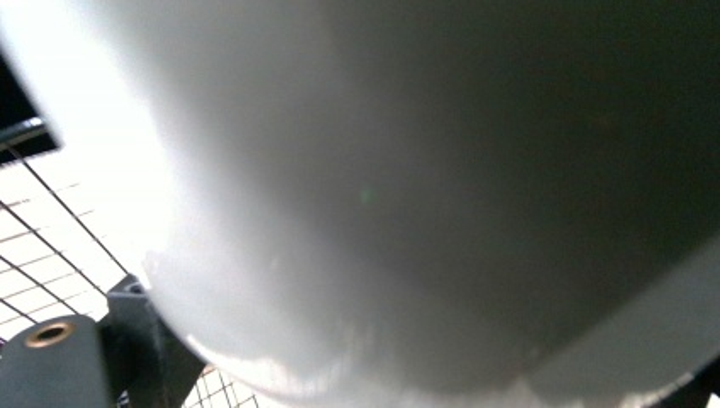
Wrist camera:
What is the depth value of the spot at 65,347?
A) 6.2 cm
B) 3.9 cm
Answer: A) 6.2 cm
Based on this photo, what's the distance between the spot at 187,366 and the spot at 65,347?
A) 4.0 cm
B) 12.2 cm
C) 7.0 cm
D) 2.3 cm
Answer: D) 2.3 cm
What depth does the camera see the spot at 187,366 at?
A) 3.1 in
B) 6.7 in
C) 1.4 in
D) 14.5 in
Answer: A) 3.1 in
